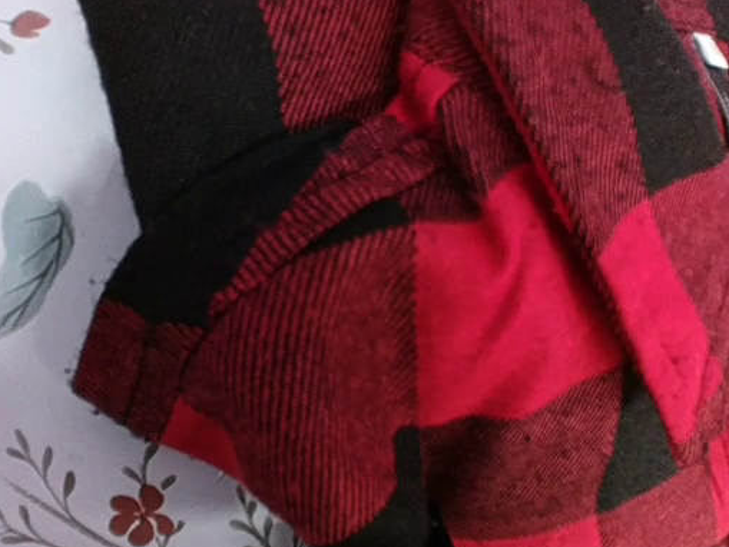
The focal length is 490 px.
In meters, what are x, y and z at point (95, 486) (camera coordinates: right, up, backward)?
(-0.047, -0.036, -0.070)

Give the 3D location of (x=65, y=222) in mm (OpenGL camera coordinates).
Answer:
(-47, 8, -66)

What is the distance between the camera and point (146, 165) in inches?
2.56

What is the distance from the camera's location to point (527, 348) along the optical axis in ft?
0.222

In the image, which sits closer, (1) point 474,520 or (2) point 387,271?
(2) point 387,271

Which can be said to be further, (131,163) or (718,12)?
(718,12)

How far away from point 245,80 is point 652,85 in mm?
63

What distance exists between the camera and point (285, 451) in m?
0.058

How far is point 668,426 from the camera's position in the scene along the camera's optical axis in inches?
2.50

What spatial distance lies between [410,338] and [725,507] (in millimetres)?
112

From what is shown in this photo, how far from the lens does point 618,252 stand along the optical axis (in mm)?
63

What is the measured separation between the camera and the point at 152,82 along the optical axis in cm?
6.3

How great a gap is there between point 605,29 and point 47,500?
119 mm

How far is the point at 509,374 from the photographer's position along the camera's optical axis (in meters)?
0.070

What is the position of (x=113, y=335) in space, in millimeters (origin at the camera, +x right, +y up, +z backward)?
(-36, -9, -63)

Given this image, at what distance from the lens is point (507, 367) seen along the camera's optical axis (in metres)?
0.069

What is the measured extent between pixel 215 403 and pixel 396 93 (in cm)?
5.1

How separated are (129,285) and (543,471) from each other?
73 mm

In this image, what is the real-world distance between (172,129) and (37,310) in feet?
0.116

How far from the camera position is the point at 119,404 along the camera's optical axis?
2.62 inches
